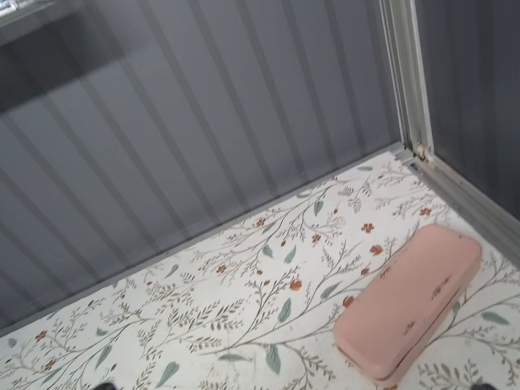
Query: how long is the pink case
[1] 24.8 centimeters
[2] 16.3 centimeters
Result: 2
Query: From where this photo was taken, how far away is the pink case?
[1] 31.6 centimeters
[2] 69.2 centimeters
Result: 1
